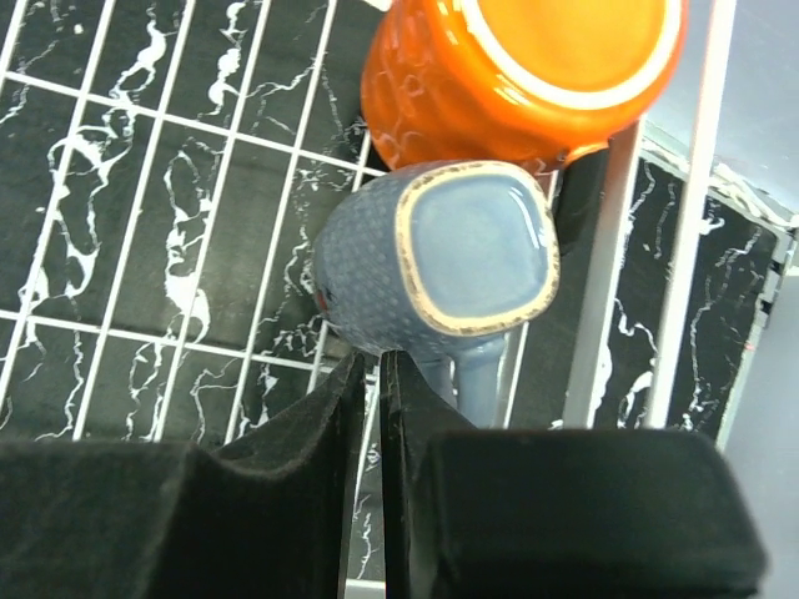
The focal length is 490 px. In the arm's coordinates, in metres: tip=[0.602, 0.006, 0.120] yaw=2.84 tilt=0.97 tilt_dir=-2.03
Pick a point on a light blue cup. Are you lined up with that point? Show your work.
Light blue cup: at (437, 258)
Spot straight below the gripper: (370, 358)
Gap right in the picture: about 0.009 m
Gap up in the picture: about 0.026 m
Picture right, in the arm's axes = (cos(yaw), sin(yaw)) = (cos(2.84), sin(2.84)) = (-0.955, 0.297)
Picture up, in the arm's axes = (-sin(yaw), cos(yaw)) = (-0.297, -0.955)
Move = gap right * picture right + gap up * picture up = 0.009 * (-0.955, 0.297) + 0.026 * (-0.297, -0.955) = (-0.016, -0.022) m
New position = tip + move = (0.602, 0.006) + (-0.016, -0.022) = (0.586, -0.016) m
Distance to move = sqrt((-0.016)^2 + (-0.022)^2) = 0.027 m
Lined up (within 0.02 m)? 0.027 >= 0.02, so no
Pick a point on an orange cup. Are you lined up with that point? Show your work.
Orange cup: at (528, 84)
Spot straight below the gripper: (370, 358)
Gap right in the picture: about 0.034 m
Gap up in the picture: about 0.073 m
Picture right, in the arm's axes = (cos(yaw), sin(yaw)) = (cos(2.84), sin(2.84)) = (-0.955, 0.297)
Picture up, in the arm's axes = (-sin(yaw), cos(yaw)) = (-0.297, -0.955)
Move = gap right * picture right + gap up * picture up = 0.034 * (-0.955, 0.297) + 0.073 * (-0.297, -0.955) = (-0.054, -0.060) m
New position = tip + move = (0.602, 0.006) + (-0.054, -0.060) = (0.548, -0.054) m
Distance to move = sqrt((-0.054)^2 + (-0.060)^2) = 0.081 m
Lined up (within 0.02 m)? 0.081 >= 0.02, so no
